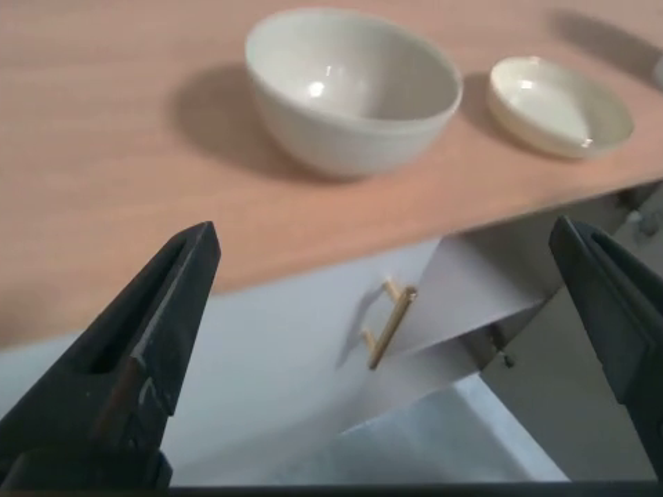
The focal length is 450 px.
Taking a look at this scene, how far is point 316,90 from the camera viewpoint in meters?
0.33

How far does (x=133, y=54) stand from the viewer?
36.1 cm

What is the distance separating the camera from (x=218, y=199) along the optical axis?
0.875 ft

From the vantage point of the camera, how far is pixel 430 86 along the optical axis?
0.31 m

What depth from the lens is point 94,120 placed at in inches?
11.72

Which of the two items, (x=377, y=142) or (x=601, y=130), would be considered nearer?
(x=377, y=142)

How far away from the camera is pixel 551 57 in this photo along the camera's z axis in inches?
20.71

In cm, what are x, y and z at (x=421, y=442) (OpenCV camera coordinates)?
(20.0, 42.5, 97.0)

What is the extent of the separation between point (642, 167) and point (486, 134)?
148mm

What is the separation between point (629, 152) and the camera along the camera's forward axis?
39.8 cm

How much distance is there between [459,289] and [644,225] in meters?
0.26

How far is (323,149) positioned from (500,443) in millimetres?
984

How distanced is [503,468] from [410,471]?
221 mm

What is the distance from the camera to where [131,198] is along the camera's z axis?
256 mm

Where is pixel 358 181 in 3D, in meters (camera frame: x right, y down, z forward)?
(0.019, -0.045, 0.301)

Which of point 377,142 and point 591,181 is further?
point 591,181

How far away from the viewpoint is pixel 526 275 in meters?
0.71

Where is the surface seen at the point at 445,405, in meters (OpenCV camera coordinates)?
(0.267, 0.365, 1.031)

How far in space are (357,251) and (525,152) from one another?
19.9 centimetres

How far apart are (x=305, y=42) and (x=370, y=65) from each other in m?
0.05

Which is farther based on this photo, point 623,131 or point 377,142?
point 623,131
